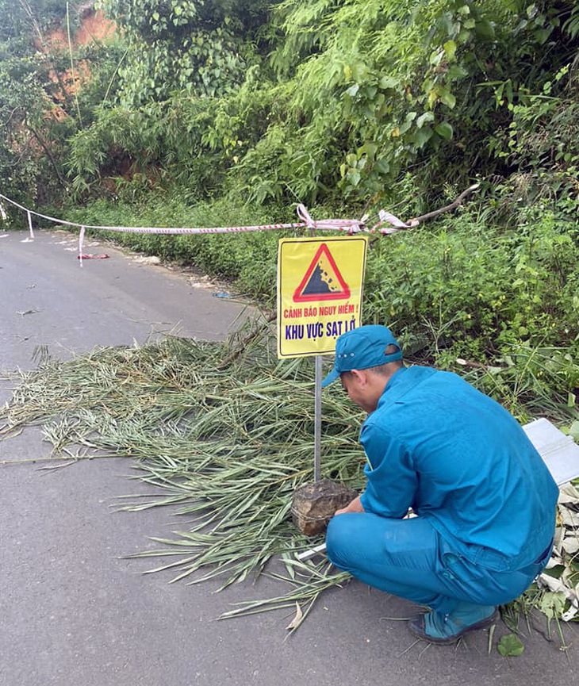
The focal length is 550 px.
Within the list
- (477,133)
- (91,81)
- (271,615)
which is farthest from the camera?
(91,81)

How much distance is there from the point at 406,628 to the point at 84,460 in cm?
225

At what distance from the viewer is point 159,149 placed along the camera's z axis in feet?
46.9

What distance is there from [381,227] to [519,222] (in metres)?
1.42

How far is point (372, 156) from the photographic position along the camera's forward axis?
593cm

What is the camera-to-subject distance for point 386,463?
1903mm

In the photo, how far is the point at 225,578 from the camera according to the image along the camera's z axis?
2.53 metres

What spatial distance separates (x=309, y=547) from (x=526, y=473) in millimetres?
1188

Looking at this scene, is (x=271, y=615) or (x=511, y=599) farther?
(x=271, y=615)

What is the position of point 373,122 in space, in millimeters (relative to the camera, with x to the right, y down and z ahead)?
(969, -2529, 6281)

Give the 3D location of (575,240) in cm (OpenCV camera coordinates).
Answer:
(238, -85, 457)

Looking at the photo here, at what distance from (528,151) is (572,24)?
1.15 metres

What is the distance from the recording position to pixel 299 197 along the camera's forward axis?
29.5ft

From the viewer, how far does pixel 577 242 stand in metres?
4.56

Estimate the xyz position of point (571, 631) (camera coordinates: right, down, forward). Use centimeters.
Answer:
(113, 115, 219)

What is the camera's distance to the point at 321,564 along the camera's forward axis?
257cm

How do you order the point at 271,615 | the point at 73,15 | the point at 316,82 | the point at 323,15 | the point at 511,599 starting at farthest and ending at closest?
the point at 73,15 > the point at 323,15 > the point at 316,82 > the point at 271,615 > the point at 511,599

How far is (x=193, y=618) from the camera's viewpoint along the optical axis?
2.30 metres

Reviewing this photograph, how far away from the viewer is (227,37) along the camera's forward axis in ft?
43.9

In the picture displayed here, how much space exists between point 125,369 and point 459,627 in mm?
3462

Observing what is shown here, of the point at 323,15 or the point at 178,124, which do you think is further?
the point at 178,124

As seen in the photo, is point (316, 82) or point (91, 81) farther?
point (91, 81)

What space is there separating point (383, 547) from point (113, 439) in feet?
7.34
